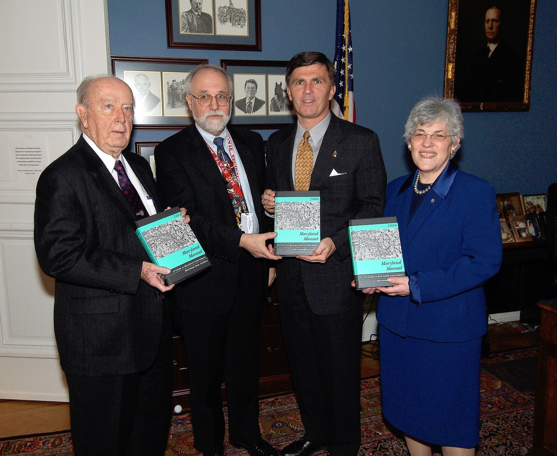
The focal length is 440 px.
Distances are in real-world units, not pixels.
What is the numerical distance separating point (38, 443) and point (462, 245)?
260 cm

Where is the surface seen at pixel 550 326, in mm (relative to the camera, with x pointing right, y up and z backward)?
(1244, -450, -2024)

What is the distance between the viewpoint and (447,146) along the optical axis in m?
1.80

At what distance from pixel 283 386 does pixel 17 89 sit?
2.66m

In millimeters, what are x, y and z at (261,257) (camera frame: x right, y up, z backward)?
(-83, -144, -2136)

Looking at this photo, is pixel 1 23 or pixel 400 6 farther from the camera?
pixel 400 6

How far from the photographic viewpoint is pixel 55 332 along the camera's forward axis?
1671 mm

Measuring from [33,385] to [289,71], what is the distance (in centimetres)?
277

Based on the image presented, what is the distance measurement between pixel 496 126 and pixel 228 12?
8.32ft

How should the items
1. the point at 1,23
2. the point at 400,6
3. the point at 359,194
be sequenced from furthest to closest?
the point at 400,6 > the point at 1,23 > the point at 359,194

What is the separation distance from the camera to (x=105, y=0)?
2856mm

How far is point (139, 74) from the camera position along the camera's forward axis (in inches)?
120

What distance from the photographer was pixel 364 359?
3573mm

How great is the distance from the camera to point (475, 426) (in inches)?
71.0

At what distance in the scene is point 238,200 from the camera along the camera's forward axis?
2161mm

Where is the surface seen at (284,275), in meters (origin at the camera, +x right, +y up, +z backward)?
(0.03, -0.24, -2.19)

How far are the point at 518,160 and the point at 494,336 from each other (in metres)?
1.61

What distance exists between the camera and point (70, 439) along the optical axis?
263 centimetres

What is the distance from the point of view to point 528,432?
2589 mm

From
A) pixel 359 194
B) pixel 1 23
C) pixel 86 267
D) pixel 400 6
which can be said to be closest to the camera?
pixel 86 267

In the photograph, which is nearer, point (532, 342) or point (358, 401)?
point (358, 401)

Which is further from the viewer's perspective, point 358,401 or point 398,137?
point 398,137

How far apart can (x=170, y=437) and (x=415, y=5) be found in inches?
143
